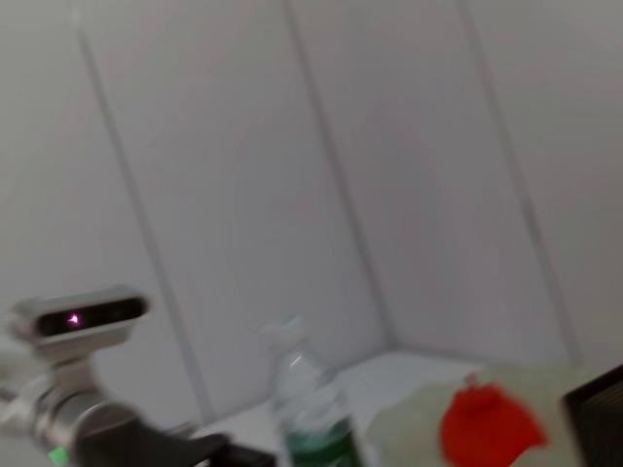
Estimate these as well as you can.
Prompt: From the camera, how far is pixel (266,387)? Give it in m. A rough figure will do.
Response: Roughly 0.93m.

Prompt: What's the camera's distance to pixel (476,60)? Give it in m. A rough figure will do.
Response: Roughly 0.65m.

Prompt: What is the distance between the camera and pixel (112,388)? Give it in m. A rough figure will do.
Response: Roughly 0.84m.

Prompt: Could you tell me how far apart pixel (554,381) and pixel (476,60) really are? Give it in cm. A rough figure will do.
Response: Roughly 35cm.

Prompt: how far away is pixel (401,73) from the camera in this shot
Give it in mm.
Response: Roughly 769mm.

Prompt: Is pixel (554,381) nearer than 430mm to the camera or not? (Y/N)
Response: N.

